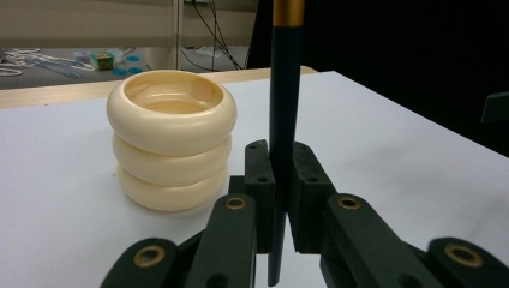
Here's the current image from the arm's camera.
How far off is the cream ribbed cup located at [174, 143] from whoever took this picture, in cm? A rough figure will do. Around 18 centimeters.
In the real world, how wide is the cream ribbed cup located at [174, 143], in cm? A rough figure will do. Around 9 centimeters, I'd say.
